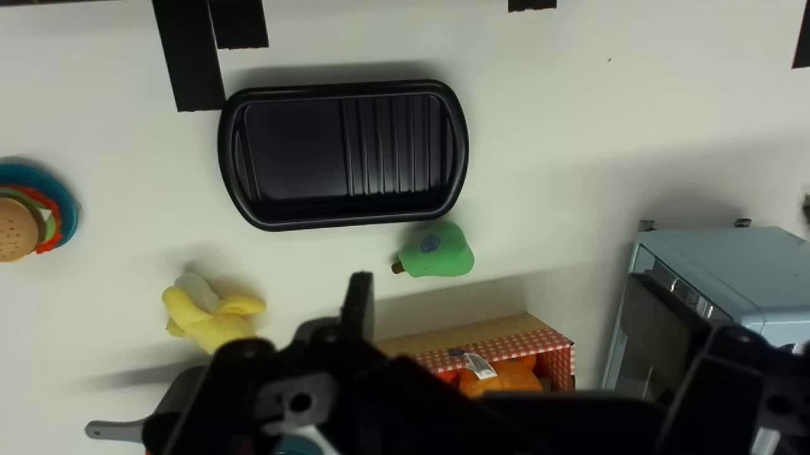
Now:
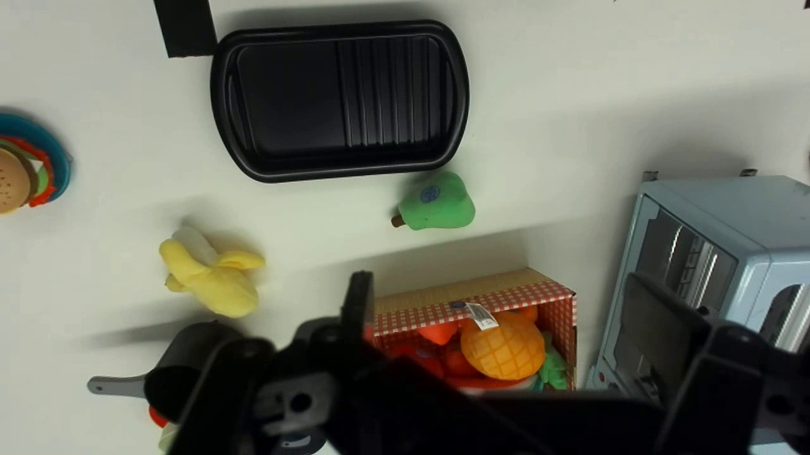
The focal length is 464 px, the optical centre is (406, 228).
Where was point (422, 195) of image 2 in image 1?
[422, 245]
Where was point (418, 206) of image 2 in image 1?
[418, 255]
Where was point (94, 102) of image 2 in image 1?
[104, 153]
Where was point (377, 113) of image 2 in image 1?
[379, 165]
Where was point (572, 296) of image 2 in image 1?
[570, 345]
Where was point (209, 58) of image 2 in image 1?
[217, 113]
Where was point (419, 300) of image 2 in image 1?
[418, 346]
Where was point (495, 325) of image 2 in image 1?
[493, 374]
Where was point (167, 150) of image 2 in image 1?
[173, 199]
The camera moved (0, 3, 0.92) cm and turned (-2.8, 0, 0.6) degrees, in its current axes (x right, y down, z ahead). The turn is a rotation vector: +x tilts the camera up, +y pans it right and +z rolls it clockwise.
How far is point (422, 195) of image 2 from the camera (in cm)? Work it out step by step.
In image 1: (422, 245)
Lens distortion: small
Without the rotation = (422, 245) rotated by (2.8, 0, -0.6) degrees = (422, 222)
Parallax in y = 222 − 195 = 27 px
Pixels from centre = 222 − 228 = -6 px
Depth = (focal length × move down − pixels from centre × move ahead) / parallax = (464 × 3 − (-6) × 0.92) / 27 = (1392 − (-5.52)) / 27 = 1397.52 / 27 = 51.8 cm
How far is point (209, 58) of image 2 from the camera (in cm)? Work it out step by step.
In image 1: (217, 113)
Lens distortion: small
Without the rotation = (217, 113) rotated by (2.8, 0, -0.6) degrees = (213, 91)
Parallax in y = 91 − 58 = 33 px
Pixels from centre = 91 − 228 = -137 px
Depth = (focal length × move down − pixels from centre × move ahead) / parallax = (464 × 3 − (-137) × 0.92) / 33 = (1392 − (-126.04)) / 33 = 1518.04 / 33 = 46.0 cm
